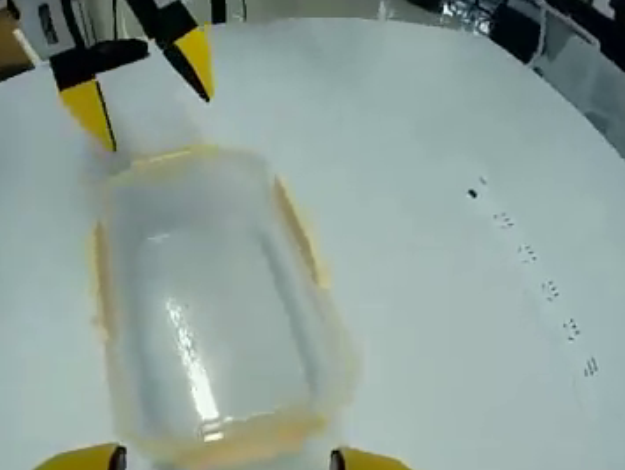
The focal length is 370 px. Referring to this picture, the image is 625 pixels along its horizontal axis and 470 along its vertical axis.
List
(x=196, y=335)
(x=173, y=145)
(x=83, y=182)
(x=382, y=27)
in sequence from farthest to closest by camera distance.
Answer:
(x=382, y=27) → (x=173, y=145) → (x=83, y=182) → (x=196, y=335)

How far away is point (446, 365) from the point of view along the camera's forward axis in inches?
9.44

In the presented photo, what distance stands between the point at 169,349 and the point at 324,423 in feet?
0.355

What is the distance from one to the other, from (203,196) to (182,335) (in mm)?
126

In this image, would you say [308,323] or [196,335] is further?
[308,323]

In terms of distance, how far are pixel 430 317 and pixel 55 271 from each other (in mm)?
286

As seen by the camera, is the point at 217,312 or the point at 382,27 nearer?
the point at 217,312

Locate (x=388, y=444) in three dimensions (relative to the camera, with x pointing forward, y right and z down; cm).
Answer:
(20.0, 5.3, 12.5)

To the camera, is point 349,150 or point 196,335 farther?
point 349,150

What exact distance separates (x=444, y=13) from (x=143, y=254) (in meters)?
4.934

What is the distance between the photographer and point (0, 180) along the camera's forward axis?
28.4 centimetres

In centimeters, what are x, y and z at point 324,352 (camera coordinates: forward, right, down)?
(23.2, 1.0, 7.5)

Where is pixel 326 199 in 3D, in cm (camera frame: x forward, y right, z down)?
(31.8, 1.3, -3.0)

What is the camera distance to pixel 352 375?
0.225m

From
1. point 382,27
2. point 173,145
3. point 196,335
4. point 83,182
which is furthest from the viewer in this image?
point 382,27

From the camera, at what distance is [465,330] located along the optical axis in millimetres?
260

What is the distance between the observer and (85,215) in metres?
0.270

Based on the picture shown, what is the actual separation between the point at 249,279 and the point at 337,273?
0.065 m

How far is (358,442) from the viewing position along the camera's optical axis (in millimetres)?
198

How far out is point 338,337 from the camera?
0.241 m

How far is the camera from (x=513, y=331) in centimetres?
26.7

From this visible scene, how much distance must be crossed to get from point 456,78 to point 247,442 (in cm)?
60.9

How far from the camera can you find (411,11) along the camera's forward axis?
11.610 feet
